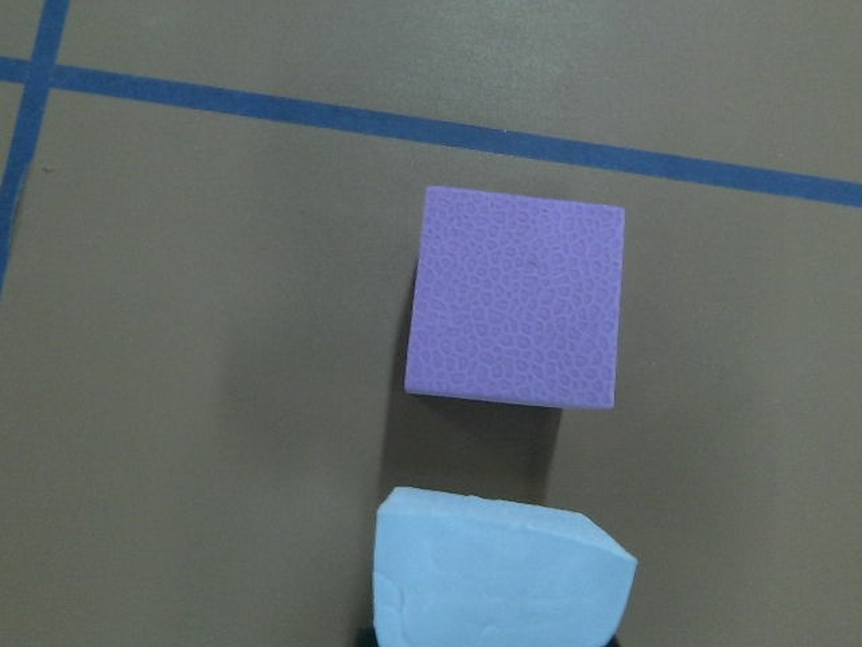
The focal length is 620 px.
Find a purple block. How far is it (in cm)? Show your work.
Pixel: (516, 299)
Opposite edges: (508, 402), (528, 197)
Size in pixels = sqrt((528 - 508)^2 + (402 - 197)^2) = 206 px
Actual size: about 6.2 cm
Depth = focal length * actual size / size in pixels = 620 * 6.2 / 206 = 18.7 cm
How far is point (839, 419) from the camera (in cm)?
24.4
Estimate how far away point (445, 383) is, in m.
0.180
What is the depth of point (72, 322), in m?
0.238
